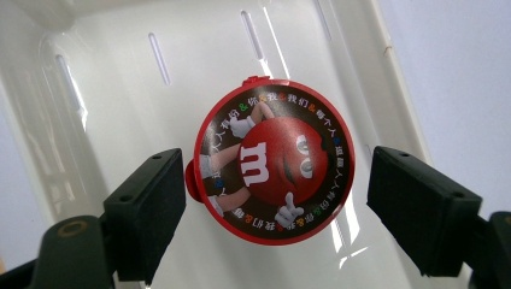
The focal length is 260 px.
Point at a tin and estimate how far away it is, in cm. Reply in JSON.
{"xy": [274, 172], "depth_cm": 9.9}
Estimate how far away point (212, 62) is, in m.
0.174
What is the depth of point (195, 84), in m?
0.172
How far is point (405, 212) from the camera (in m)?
0.078
